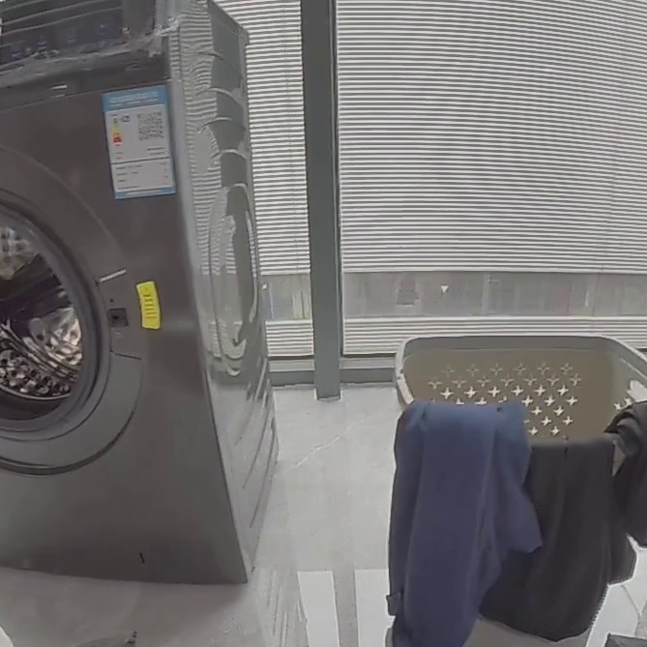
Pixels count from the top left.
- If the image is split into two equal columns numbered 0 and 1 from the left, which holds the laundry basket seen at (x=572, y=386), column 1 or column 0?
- column 1
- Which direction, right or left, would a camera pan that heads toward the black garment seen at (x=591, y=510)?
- right
